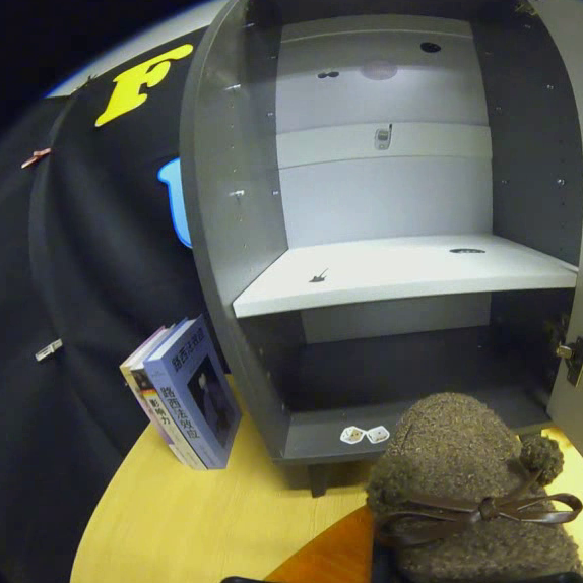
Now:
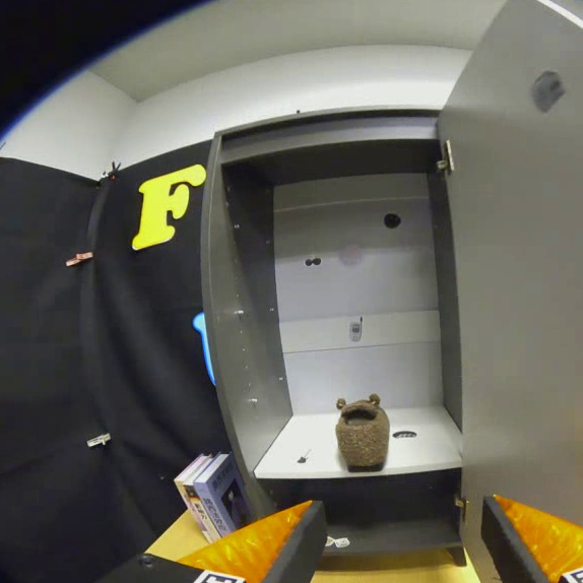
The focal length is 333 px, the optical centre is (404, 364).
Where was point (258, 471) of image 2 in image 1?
[239, 305]
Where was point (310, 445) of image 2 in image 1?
[326, 264]
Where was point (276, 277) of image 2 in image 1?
[277, 91]
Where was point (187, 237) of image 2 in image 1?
[162, 96]
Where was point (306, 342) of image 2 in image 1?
[312, 154]
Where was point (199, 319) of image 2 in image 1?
[170, 168]
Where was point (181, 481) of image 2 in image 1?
[129, 367]
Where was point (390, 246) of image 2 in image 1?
[428, 65]
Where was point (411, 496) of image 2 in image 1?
[459, 361]
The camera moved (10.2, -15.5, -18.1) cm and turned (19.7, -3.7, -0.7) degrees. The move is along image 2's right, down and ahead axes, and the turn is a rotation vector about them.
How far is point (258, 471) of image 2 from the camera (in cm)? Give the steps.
Same point in image 1: (239, 305)
Lens distortion: too large to triangulate
Depth by eye ≈ 45.6 cm
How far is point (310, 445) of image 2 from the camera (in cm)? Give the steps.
Same point in image 1: (326, 264)
Lens distortion: too large to triangulate
Depth by eye ≈ 55.8 cm
